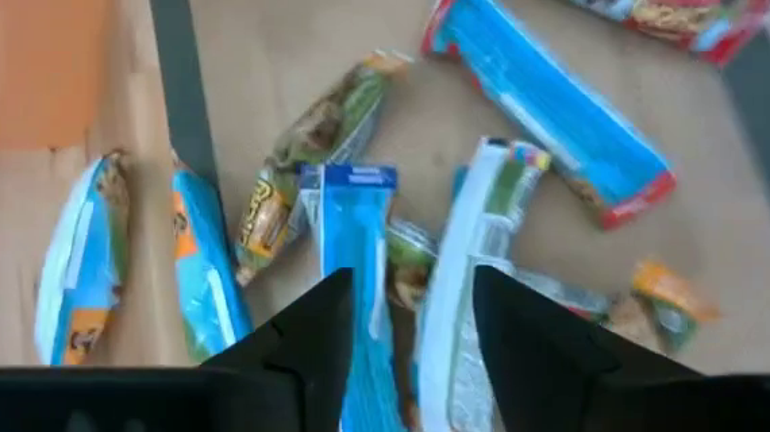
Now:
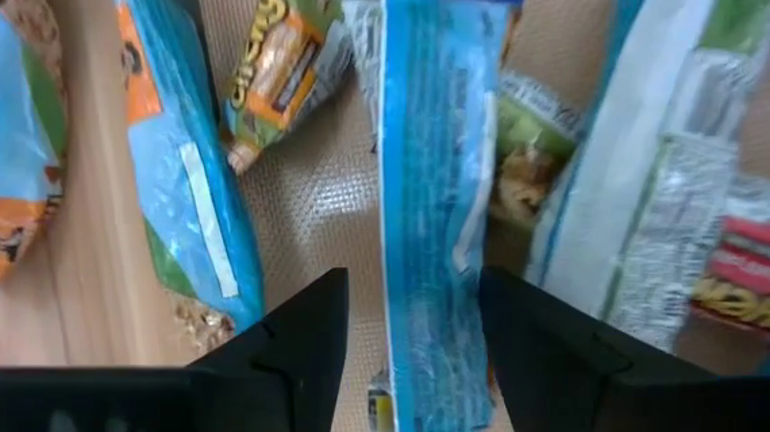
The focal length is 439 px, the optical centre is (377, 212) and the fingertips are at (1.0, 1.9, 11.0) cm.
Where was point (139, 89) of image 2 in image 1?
[184, 239]
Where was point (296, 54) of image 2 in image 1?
[277, 215]
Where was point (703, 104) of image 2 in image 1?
[489, 240]
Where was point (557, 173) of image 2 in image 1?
[427, 279]
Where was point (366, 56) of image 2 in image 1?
[314, 221]
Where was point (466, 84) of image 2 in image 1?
[366, 235]
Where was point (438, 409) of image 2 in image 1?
out of view
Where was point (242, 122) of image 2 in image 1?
[245, 255]
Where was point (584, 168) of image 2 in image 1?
[435, 276]
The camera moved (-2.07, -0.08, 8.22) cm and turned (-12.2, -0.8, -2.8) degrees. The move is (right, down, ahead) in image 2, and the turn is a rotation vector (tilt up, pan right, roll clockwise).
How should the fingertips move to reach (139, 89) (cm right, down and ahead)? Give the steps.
In image 1: (184, 239)
Lens distortion: small
With the camera's turn undone = (184, 239) rotated by (12.2, 0.8, 2.8) degrees = (190, 136)
Disparity in x = 190 - 139 = 51 px
Pixels from centre = 190 - 377 = -187 px
Depth = (focal length * move right - pixels from centre * move ahead) / disparity = (439 * (-2.07) - (-187) * 8.22) / 51 = (-908.73 - (-1537.14)) / 51 = 628.41 / 51 = 12.3 cm
Right of the camera = (x - centre x) * depth / focal length = (139 - 377) * 12.3 / 439 = -6.7 cm
Down from the camera = (y - centre y) * depth / focal length = (89 - 212) * 12.3 / 439 = -3.4 cm
From the fingertips = (right, down, depth) - fingertips = (-6.7, -3.4, 12.3) - (1.0, 1.9, 11.0) = (-7.7, -5.3, 1.3) cm
Is that point where the fingertips would close? no
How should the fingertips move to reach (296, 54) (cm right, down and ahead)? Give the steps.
In image 1: (277, 215)
Lens distortion: small
With the camera's turn undone = (277, 215) rotated by (12.2, 0.8, 2.8) degrees = (284, 115)
Disparity in y = 115 - 54 = 61 px
Pixels from centre = 115 - 212 = -97 px
Depth = (focal length * move down - pixels from centre * move ahead) / disparity = (439 * (-0.08) - (-97) * 8.22) / 61 = (-35.12 - (-797.34)) / 61 = 762.22 / 61 = 12.5 cm
Right of the camera = (x - centre x) * depth / focal length = (296 - 377) * 12.5 / 439 = -2.3 cm
Down from the camera = (y - centre y) * depth / focal length = (54 - 212) * 12.5 / 439 = -4.5 cm
From the fingertips = (right, down, depth) - fingertips = (-2.3, -4.5, 12.5) - (1.0, 1.9, 11.0) = (-3.3, -6.4, 1.5) cm
Is that point where the fingertips would close? no
